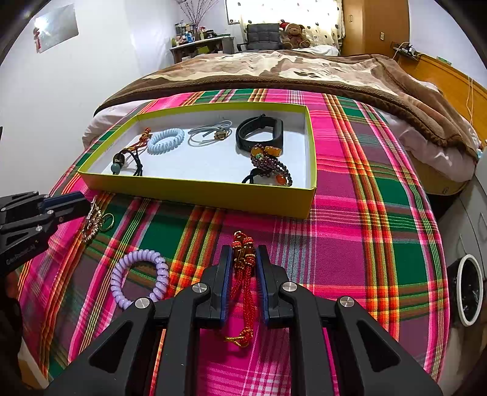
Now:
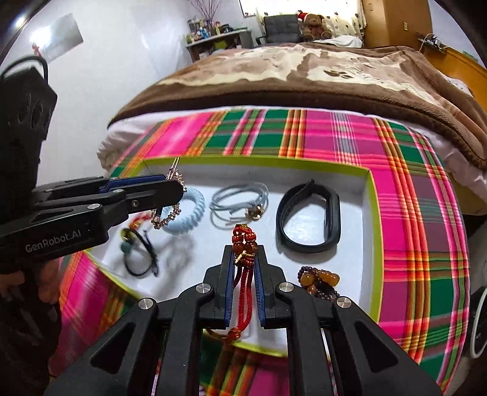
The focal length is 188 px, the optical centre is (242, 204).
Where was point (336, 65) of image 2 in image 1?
[308, 68]
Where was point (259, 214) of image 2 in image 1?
[225, 136]
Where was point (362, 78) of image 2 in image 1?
[329, 78]
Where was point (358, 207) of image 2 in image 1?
[301, 134]
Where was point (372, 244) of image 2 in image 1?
[308, 140]
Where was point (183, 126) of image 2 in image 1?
[168, 101]
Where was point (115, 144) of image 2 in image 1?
[101, 127]
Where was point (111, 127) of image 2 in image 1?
[99, 113]
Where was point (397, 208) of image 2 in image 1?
[335, 136]
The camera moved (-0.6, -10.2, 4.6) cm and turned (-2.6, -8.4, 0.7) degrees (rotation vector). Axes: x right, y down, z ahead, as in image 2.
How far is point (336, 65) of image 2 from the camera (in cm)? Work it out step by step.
In image 1: (308, 68)
Lens distortion: too large to triangulate
Depth by eye ≈ 65.0 cm
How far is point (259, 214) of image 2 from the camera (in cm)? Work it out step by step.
In image 1: (225, 136)
Lens distortion: small
Without the rotation = (225, 136) rotated by (2.6, 8.4, -0.7) degrees = (252, 126)
Parallax in y = 126 - 214 = -88 px
Pixels from centre = 126 - 204 = -78 px
Depth = (focal length × move down - pixels from centre × move ahead) / parallax = (188 × (-10.2) - (-78) × 4.6) / (-88) = (-1917.6 - (-358.8)) / (-88) = -1558.8 / (-88) = 17.7 cm
